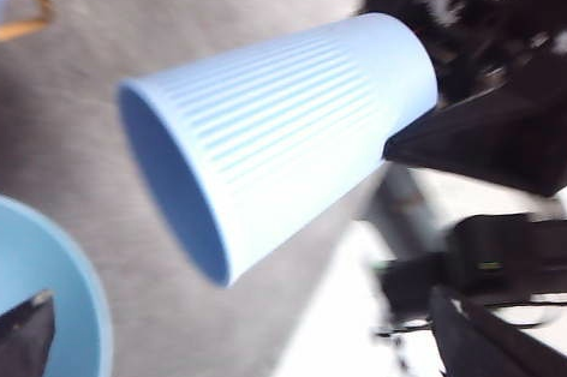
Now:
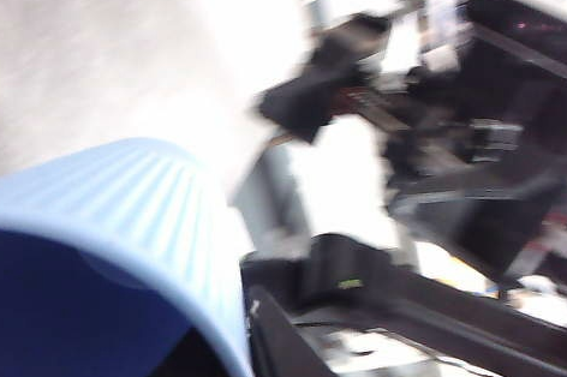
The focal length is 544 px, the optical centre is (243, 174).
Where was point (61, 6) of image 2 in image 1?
[188, 59]
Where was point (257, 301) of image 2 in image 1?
on the gripper
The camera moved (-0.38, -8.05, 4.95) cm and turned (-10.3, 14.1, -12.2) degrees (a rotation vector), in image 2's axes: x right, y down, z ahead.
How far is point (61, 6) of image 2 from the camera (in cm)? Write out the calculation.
Same point in image 1: (188, 59)
Lens distortion: small
Without the rotation = (188, 59) rotated by (10.3, -14.1, 12.2) degrees = (80, -83)
Disparity in y = -83 - 6 = -89 px
Pixels from centre = -83 - 174 = -257 px
Depth = (focal length × move down - pixels from centre × move ahead) / disparity = (544 × (-8.05) - (-257) × 4.95) / (-89) = (-4379.2 - (-1272.15)) / (-89) = -3107.05 / (-89) = 34.9 cm
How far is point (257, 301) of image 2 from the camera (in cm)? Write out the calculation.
Same point in image 1: it moves with the camera, so can't triangulate
Depth by eye ≈ 11.3 cm
